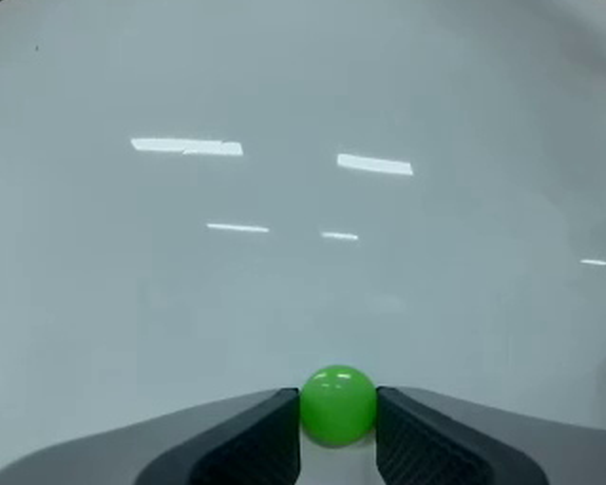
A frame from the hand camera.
Input: Say how far the point at (257,141) is from the whiteboard seen at (314,143). [m] Answer in a sentence.
Output: Measured in 3D, the distance from the point at (257,141) to the whiteboard seen at (314,143) is 0.029 m.
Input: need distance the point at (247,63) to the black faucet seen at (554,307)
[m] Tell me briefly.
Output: I can't see the black faucet here.
Input: Where in the image can you see a tape measure?
Output: The camera can't see the tape measure from here.
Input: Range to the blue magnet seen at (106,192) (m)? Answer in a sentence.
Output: I can't tell, because I don't see any blue magnet.
Input: how far the small round green magnet seen at (340,406) from the point at (291,18)
[m] Answer in a sentence.
Output: Going straight from the small round green magnet seen at (340,406) to the point at (291,18) covers 0.232 m.
